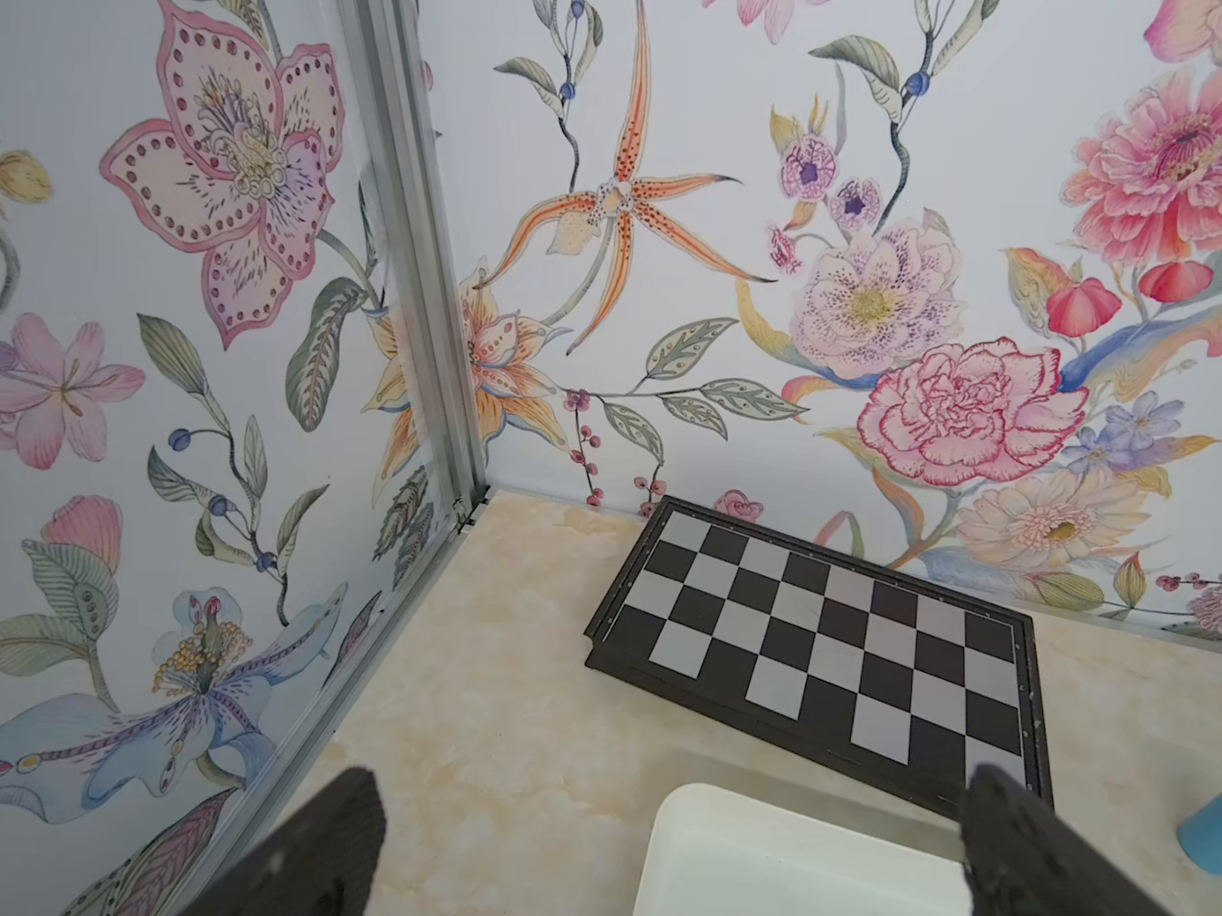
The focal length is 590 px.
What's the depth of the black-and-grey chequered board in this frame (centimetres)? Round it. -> Roughly 42 centimeters.
